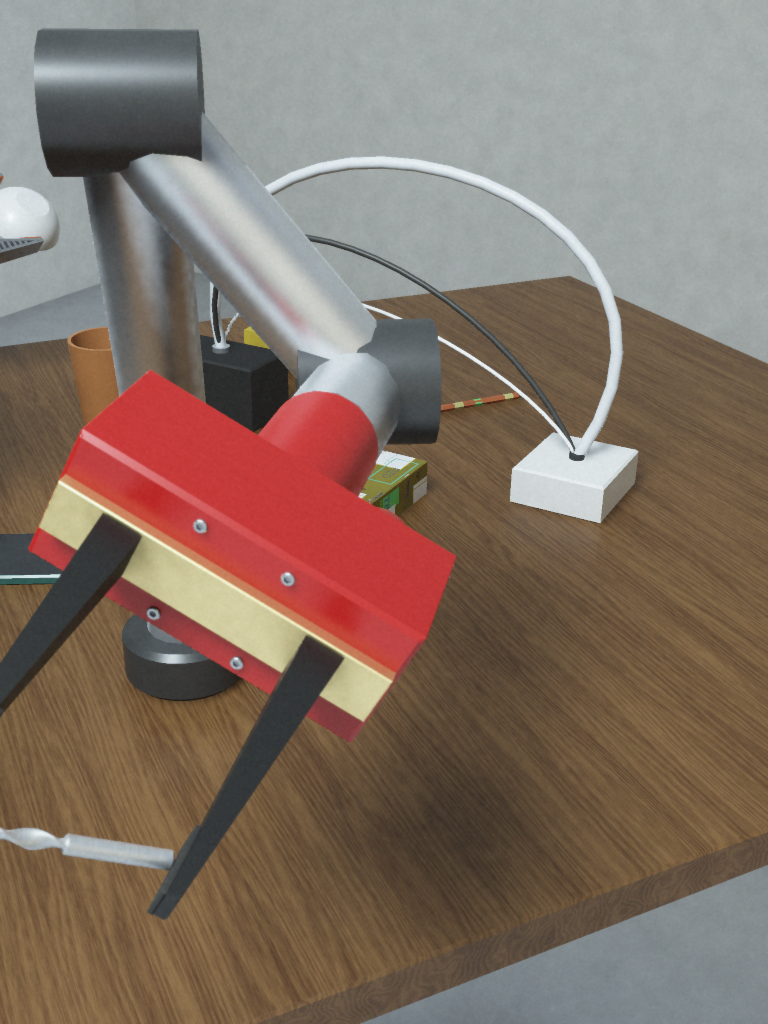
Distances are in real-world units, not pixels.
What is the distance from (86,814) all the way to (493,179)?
346.6cm

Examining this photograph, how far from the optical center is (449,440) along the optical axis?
113.5 centimetres

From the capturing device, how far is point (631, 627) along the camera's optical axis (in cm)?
83.8

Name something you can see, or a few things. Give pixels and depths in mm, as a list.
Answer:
- bowl [28,216]: 1206 mm

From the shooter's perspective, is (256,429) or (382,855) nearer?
(382,855)

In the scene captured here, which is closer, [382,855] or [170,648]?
[382,855]

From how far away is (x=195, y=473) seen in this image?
0.403 meters

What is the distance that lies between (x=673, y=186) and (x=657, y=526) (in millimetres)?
2849

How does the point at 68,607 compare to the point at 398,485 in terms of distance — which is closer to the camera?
the point at 68,607

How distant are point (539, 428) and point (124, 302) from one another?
0.649 meters

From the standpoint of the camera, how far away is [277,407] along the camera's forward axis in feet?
3.838

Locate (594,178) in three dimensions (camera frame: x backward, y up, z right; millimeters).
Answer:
(-3681, 1036, 654)

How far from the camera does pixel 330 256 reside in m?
4.272

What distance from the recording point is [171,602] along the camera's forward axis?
0.405 m

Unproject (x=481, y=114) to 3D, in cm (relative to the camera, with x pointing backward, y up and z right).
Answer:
(-378.3, 126.9, 31.1)

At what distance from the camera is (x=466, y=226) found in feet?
12.993

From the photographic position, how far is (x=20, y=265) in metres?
4.085

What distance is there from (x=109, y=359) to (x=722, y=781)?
0.608 metres
